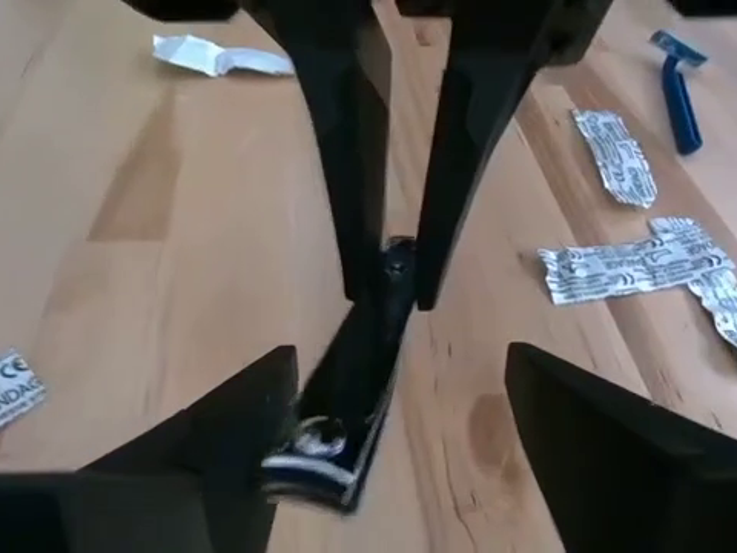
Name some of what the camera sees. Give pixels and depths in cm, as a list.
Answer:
- blue razor (679, 89): 31.7 cm

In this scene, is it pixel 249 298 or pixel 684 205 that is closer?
pixel 249 298

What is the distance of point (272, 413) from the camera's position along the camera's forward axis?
81 mm

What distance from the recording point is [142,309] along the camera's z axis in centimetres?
18.2

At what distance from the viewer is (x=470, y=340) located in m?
0.192

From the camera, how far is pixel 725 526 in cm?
5.2

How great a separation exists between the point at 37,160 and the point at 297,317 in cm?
14.4

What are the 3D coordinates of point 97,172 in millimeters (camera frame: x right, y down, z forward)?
(-122, -47, 222)

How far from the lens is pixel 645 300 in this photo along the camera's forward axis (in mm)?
215

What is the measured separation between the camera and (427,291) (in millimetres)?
115

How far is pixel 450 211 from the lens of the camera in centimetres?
11.0

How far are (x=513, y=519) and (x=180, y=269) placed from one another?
5.82 inches

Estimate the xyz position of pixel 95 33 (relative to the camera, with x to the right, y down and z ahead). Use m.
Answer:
(-0.163, -0.145, 0.292)

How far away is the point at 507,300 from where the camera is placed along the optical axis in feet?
0.677

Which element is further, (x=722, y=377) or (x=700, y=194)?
(x=700, y=194)

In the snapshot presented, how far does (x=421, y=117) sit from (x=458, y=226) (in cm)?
18.5

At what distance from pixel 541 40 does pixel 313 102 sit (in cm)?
4.9

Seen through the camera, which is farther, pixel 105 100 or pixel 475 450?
pixel 105 100
